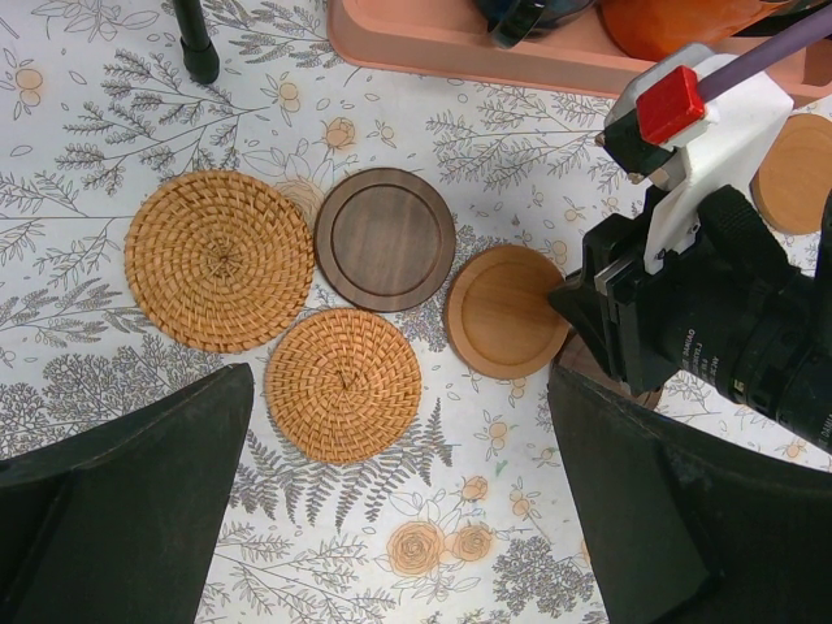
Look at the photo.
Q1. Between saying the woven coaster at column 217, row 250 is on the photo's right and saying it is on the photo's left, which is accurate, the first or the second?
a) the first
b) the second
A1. b

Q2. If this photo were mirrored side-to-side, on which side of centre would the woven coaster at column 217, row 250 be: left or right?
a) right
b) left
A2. a

